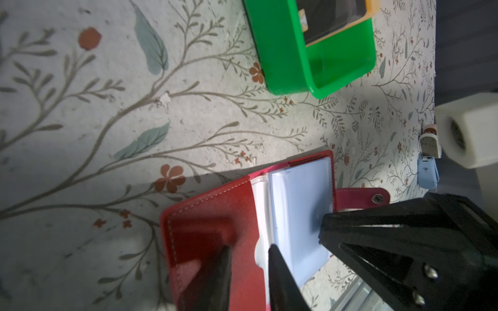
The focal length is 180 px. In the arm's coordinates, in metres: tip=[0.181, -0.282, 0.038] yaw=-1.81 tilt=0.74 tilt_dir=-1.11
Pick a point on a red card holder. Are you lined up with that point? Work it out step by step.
Red card holder: at (213, 220)
Spot straight below the gripper: (230, 242)
Error right in the image ≈ -0.011 m
Error up in the image ≈ 0.016 m
Image right, in the arm's axes = (cos(yaw), sin(yaw)) = (cos(-1.81), sin(-1.81)) = (-0.237, -0.972)
Image up, in the arm's axes = (-sin(yaw), cos(yaw)) = (0.972, -0.237)
Move = error right · image right + error up · image up = -0.011 · (-0.237, -0.972) + 0.016 · (0.972, -0.237) = (0.018, 0.007) m
Goal = tip + move = (0.181, -0.282) + (0.018, 0.007) = (0.199, -0.275) m
Length of the move = √(0.018² + 0.007²) = 0.019 m
Lined up (within 0.02 m)? 0.019 < 0.02, so yes
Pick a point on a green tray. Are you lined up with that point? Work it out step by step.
Green tray: at (293, 76)
Spot straight below the gripper: (230, 242)
Error right in the image ≈ 0.026 m
Error up in the image ≈ 0.094 m
Image right, in the arm's axes = (cos(yaw), sin(yaw)) = (cos(-1.81), sin(-1.81)) = (-0.237, -0.972)
Image up, in the arm's axes = (-sin(yaw), cos(yaw)) = (0.972, -0.237)
Move = error right · image right + error up · image up = 0.026 · (-0.237, -0.972) + 0.094 · (0.972, -0.237) = (0.085, -0.048) m
Goal = tip + move = (0.181, -0.282) + (0.085, -0.048) = (0.266, -0.330) m
Length of the move = √(0.085² + (-0.048)²) = 0.098 m
Lined up (within 0.02 m)? 0.098 ≥ 0.02, so no
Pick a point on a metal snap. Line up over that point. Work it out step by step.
Metal snap: at (377, 199)
Spot straight below the gripper: (230, 242)
Error right in the image ≈ 0.152 m
Error up in the image ≈ 0.009 m
Image right, in the arm's axes = (cos(yaw), sin(yaw)) = (cos(-1.81), sin(-1.81)) = (-0.237, -0.972)
Image up, in the arm's axes = (-sin(yaw), cos(yaw)) = (0.972, -0.237)
Move = error right · image right + error up · image up = 0.152 · (-0.237, -0.972) + 0.009 · (0.972, -0.237) = (-0.027, -0.150) m
Goal = tip + move = (0.181, -0.282) + (-0.027, -0.150) = (0.154, -0.432) m
Length of the move = √((-0.027)² + (-0.150)²) = 0.152 m
Lined up already (within 0.02 m)? 0.152 ≥ 0.02, so no
